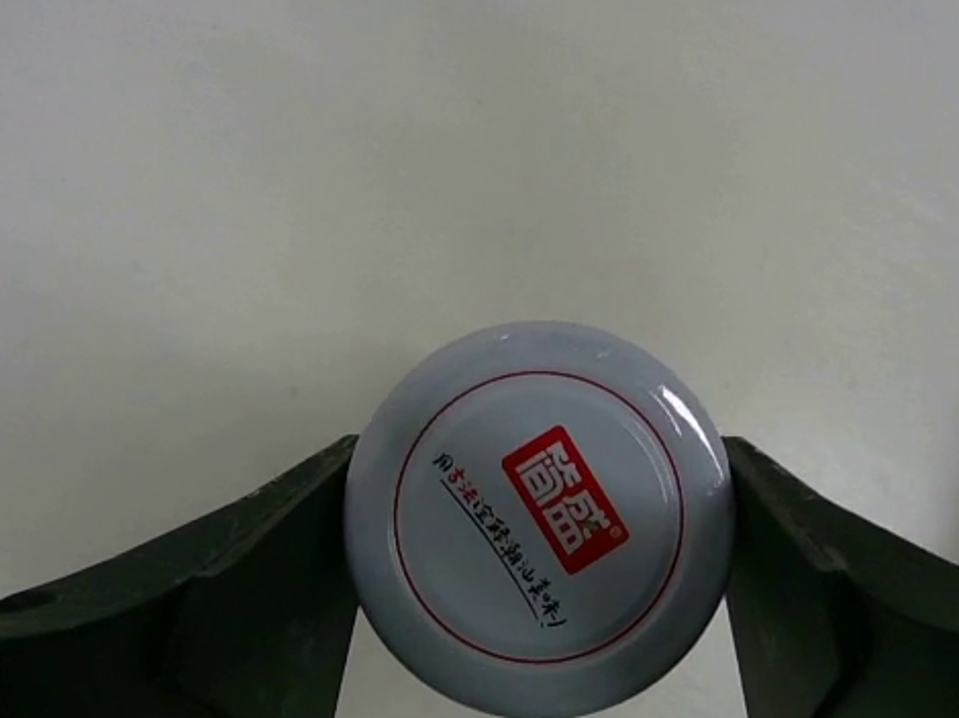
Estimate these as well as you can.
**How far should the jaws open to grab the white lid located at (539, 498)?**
approx. 0.059 meters

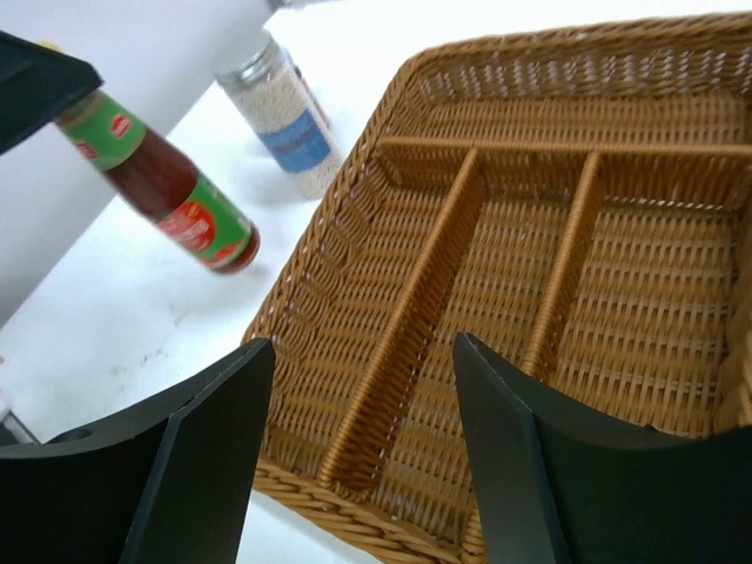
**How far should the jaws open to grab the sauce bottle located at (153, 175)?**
approx. 0.050 meters

